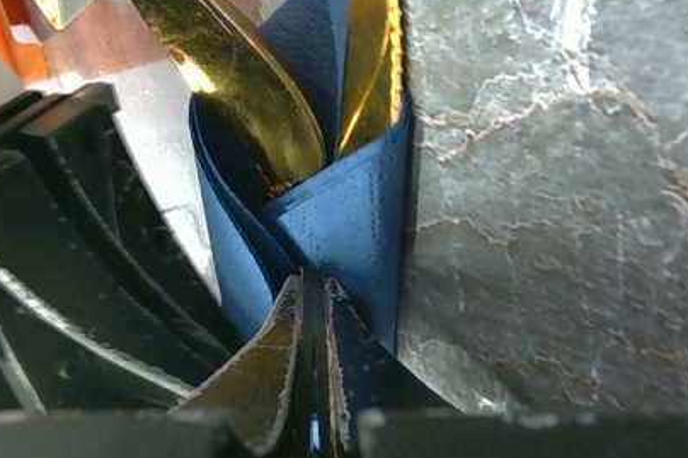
The gap from the gripper tips to the navy napkin at x=336, y=223 is around 26 millimetres.
